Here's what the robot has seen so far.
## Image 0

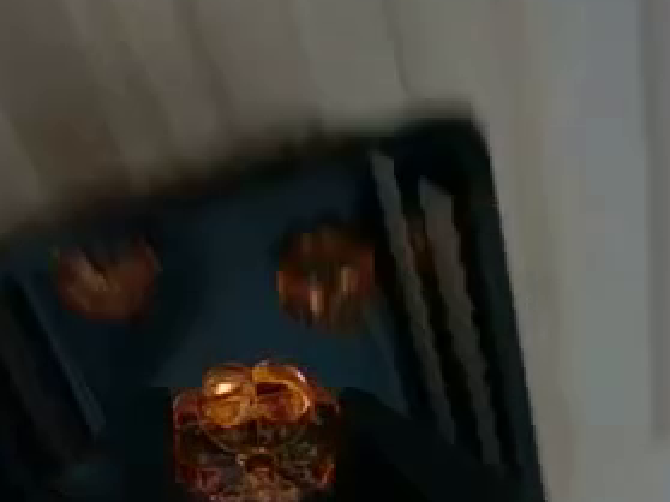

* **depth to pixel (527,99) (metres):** 0.183
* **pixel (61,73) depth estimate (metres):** 0.160
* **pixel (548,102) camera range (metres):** 0.184
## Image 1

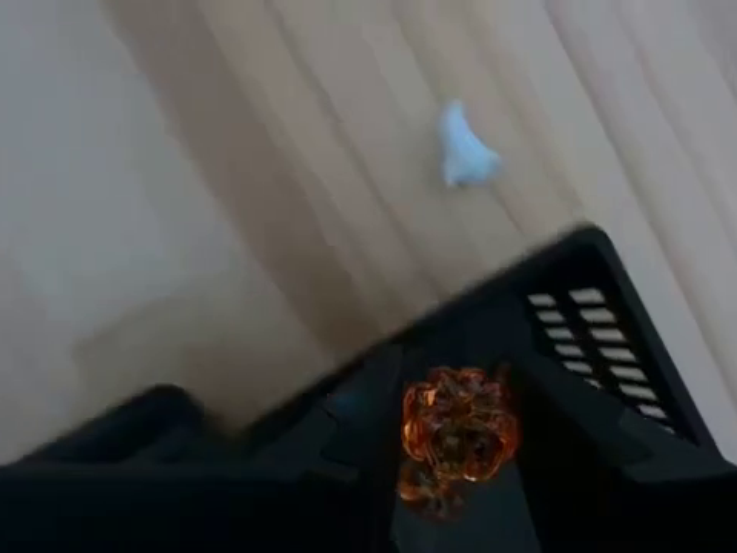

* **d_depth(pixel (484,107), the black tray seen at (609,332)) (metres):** 0.042
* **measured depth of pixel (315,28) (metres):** 0.178
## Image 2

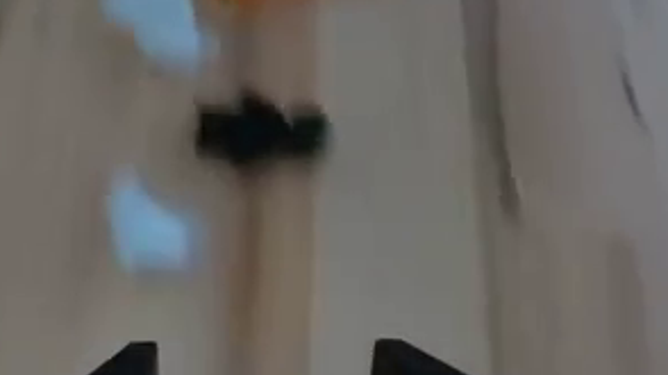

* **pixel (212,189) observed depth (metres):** 0.190
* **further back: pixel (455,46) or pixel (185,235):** pixel (455,46)
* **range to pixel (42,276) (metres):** 0.167
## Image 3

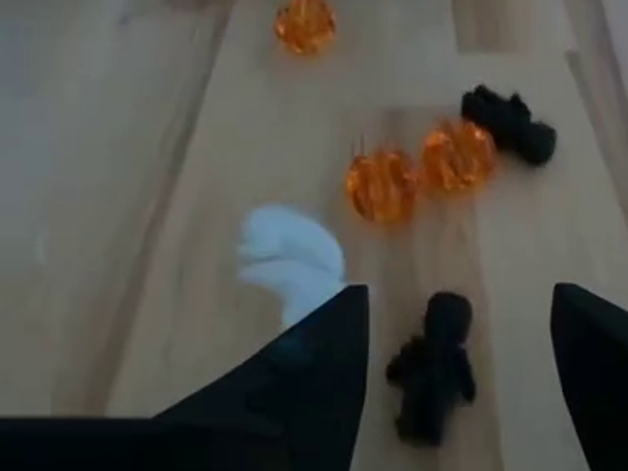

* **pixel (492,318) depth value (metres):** 0.137
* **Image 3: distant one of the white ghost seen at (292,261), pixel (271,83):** pixel (271,83)
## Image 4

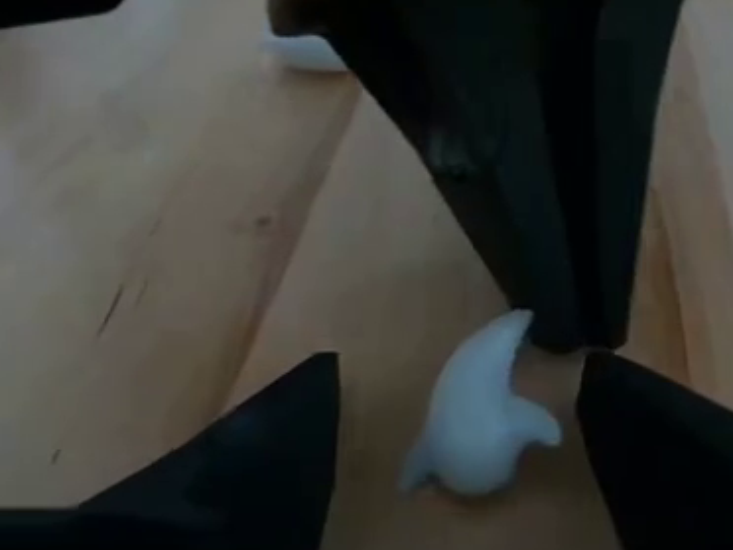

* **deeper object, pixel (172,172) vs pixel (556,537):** pixel (172,172)
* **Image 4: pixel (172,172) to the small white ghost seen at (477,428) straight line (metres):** 0.087
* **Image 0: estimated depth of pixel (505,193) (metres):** 0.192
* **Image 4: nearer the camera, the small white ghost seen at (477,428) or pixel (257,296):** small white ghost seen at (477,428)
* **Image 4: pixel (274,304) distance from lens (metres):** 0.112
